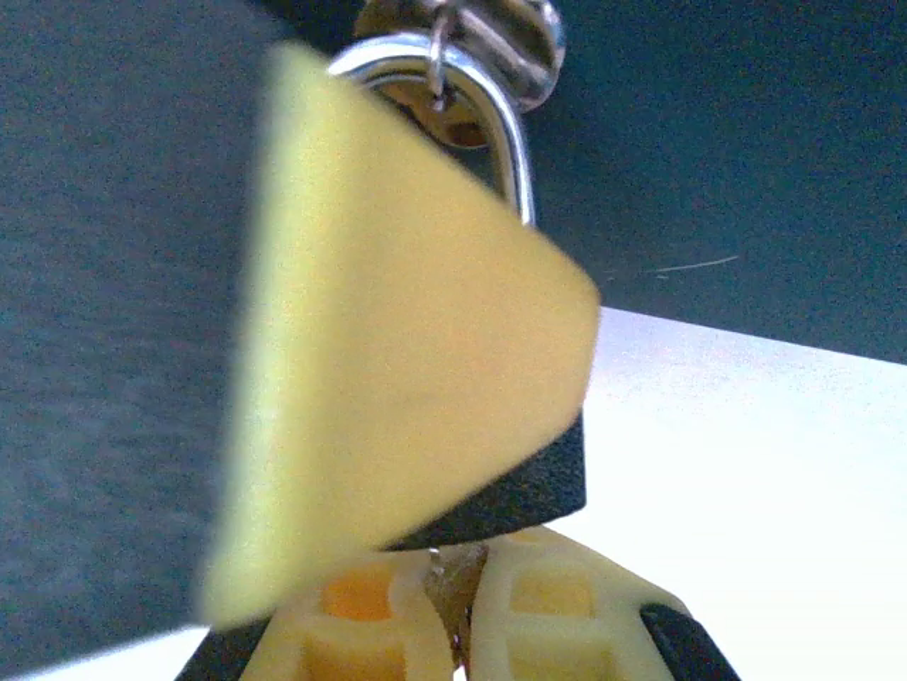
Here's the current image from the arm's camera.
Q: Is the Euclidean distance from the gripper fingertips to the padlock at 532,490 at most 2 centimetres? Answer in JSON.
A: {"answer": false}
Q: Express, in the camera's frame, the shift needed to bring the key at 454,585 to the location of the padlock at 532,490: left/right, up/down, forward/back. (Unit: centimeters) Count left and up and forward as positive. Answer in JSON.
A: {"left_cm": -0.9, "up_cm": 1.5, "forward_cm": -0.9}
